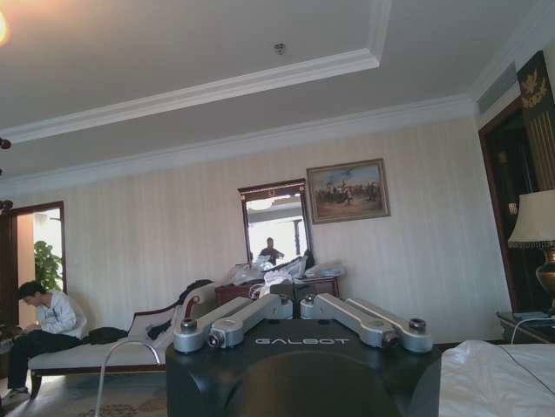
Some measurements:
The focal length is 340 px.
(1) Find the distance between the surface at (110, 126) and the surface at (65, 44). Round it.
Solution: 1.1 metres
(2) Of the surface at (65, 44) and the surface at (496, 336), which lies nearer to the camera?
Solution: the surface at (65, 44)
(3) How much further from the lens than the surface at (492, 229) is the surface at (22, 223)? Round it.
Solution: 1.3 metres
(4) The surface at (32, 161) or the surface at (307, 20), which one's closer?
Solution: the surface at (307, 20)
